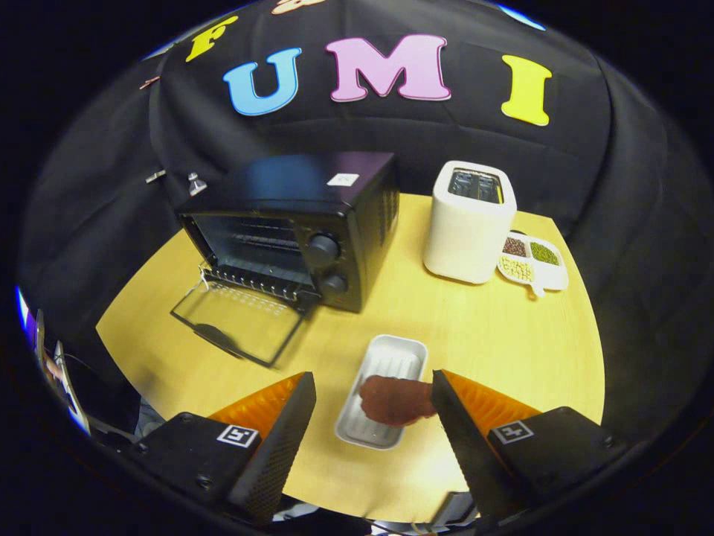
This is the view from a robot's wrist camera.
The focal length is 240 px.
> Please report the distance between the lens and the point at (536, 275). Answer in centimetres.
35.4 centimetres
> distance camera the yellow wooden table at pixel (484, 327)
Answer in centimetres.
31.1 centimetres
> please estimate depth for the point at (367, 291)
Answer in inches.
14.0 inches
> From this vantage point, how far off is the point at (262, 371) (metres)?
0.299 metres
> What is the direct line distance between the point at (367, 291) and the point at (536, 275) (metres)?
0.309 metres
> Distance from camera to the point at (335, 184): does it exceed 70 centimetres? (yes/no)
no
